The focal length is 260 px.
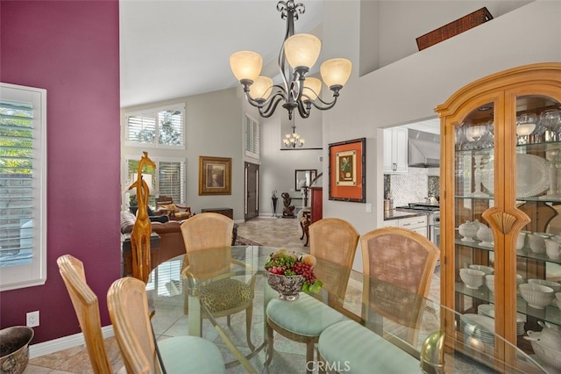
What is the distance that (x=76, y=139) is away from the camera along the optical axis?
2098 millimetres

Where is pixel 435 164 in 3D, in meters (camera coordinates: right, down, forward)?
(2.61, -0.38, 4.39)

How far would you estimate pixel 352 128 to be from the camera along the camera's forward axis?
3.43m

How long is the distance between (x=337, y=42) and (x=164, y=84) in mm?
4380

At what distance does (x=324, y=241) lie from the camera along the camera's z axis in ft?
7.75

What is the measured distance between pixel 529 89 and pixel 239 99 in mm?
8110

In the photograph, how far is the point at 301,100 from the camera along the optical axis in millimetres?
2307

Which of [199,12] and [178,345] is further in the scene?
[199,12]

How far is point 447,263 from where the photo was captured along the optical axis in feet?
6.68

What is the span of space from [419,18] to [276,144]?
789cm

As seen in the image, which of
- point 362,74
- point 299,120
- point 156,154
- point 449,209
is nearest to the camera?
point 449,209

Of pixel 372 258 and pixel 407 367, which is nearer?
pixel 407 367

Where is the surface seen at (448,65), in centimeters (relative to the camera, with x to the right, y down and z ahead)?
(153, -111, 238)

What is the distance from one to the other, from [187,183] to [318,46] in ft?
22.5

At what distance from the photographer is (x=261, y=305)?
1.84 metres

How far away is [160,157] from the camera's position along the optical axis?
750cm

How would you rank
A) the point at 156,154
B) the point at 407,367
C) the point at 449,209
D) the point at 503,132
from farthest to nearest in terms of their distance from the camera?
1. the point at 156,154
2. the point at 449,209
3. the point at 503,132
4. the point at 407,367

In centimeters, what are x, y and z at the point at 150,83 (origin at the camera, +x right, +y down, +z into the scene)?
(-293, -232, 587)

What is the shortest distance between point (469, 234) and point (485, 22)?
1.79 metres

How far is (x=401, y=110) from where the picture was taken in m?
2.81

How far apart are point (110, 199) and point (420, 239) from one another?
96.5 inches

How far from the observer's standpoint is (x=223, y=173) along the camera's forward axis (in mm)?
8461

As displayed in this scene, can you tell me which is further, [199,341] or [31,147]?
[31,147]
